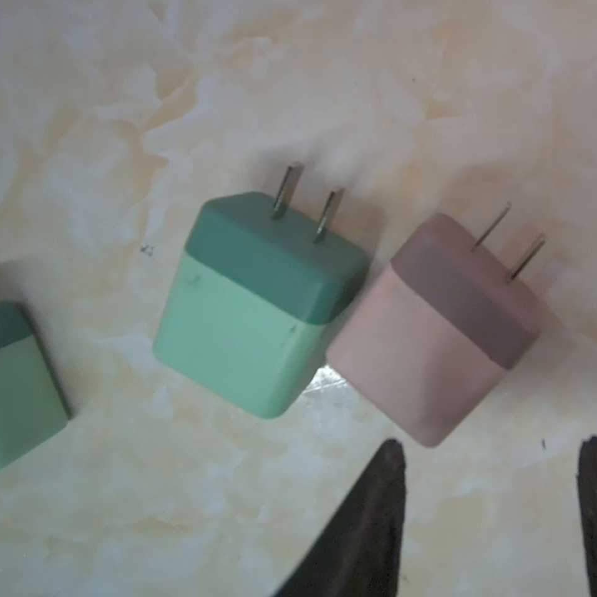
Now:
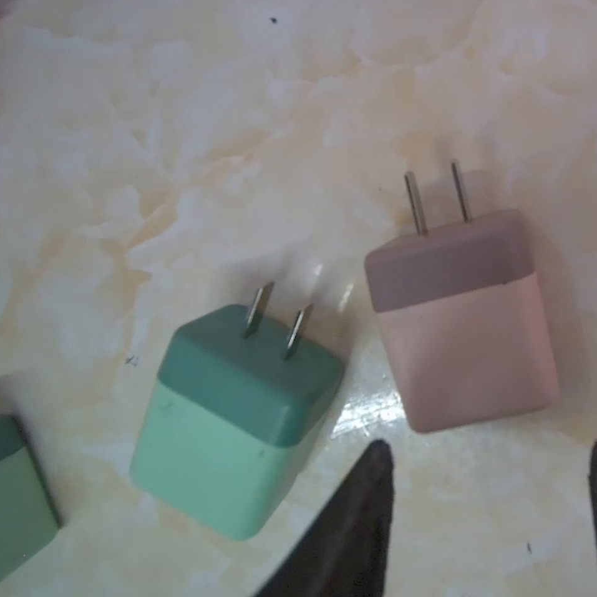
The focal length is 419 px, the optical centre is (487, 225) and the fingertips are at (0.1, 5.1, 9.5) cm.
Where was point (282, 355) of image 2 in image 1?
[311, 239]
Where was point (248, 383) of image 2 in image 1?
[281, 258]
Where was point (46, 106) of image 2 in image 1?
out of view
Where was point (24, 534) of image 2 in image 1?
[34, 420]
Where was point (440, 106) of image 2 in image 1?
out of view
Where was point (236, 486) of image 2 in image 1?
[265, 362]
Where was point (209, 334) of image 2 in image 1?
[238, 211]
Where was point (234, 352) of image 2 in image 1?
[264, 229]
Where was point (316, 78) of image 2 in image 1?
out of view
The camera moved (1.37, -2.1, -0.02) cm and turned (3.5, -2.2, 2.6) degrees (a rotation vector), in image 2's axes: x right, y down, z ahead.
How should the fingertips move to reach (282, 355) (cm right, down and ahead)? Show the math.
In image 1: (311, 239)
Lens distortion: small, but non-square pixels can throw off triangulation
Depth ≈ 11.8 cm
Right of the camera ≈ -5.8 cm
Down from the camera ≈ 3.4 cm
From the fingertips = (right, down, depth) - fingertips = (-5.8, 3.4, 11.8) - (0.1, 5.1, 9.5) = (-5.9, -1.7, 2.3) cm
Between the fingers? no
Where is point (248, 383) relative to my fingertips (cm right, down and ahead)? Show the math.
In image 1: (281, 258)
Lens distortion: small, but non-square pixels can throw off triangulation
Depth ≈ 10.7 cm
Right of the camera ≈ -6.1 cm
Down from the camera ≈ 3.8 cm
From the fingertips = (right, down, depth) - fingertips = (-6.1, 3.8, 10.7) - (0.1, 5.1, 9.5) = (-6.2, -1.3, 1.2) cm
Between the fingers? no
